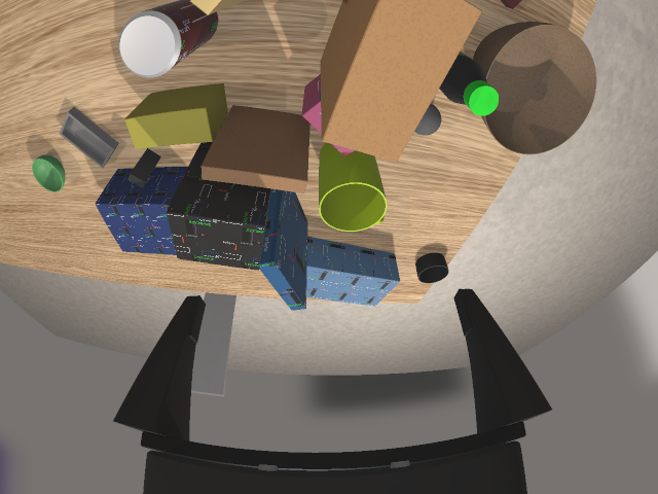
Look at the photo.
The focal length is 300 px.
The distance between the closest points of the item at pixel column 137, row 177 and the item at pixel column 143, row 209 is 0.9 cm.
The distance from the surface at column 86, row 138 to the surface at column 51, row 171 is 15.1 cm.
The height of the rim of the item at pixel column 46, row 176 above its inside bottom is 3.1 cm.
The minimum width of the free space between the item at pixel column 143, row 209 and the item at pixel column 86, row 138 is 2.4 cm.
